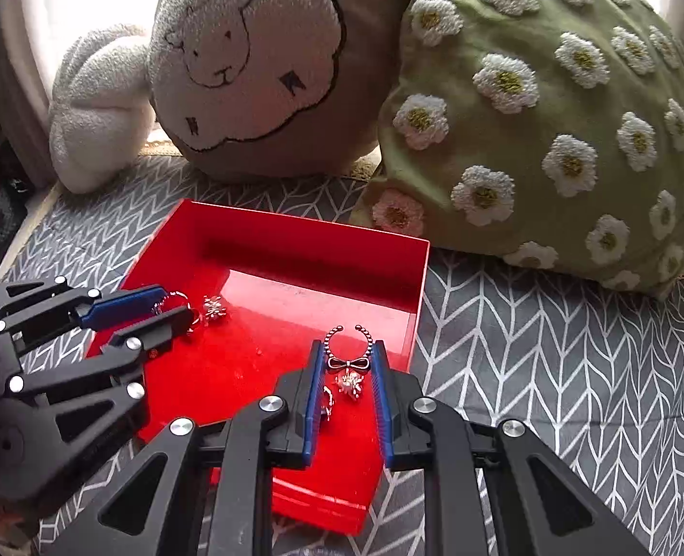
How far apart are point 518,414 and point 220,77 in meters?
0.371

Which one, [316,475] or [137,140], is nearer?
[316,475]

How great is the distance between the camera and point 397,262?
209mm

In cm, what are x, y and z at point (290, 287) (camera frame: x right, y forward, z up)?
(-4.1, 23.6, -0.8)

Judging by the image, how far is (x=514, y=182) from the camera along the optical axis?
0.176m

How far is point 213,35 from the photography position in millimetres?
179

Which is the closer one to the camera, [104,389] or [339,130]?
[104,389]

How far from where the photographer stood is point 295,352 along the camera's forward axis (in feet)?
0.677

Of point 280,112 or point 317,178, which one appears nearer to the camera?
point 280,112

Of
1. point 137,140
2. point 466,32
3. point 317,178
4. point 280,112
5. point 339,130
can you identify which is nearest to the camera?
point 466,32

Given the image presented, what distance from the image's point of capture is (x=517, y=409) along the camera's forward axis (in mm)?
170

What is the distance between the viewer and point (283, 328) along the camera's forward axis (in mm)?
218

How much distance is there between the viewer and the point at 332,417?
17.9cm

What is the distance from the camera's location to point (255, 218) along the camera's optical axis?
22.0 cm

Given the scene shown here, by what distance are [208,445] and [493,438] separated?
0.078 m

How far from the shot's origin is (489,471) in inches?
2.30

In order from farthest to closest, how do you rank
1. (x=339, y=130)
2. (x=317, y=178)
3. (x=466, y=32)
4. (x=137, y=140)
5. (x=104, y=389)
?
(x=137, y=140) > (x=317, y=178) > (x=339, y=130) > (x=466, y=32) > (x=104, y=389)

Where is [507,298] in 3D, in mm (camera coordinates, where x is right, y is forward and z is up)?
(133, 212, -17)

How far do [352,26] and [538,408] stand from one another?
0.332 metres

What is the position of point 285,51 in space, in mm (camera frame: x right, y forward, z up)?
(-48, 191, 188)

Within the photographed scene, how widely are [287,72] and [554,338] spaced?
0.314 m

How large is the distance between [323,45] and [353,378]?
0.256 m

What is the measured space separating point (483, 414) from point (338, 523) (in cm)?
11.9
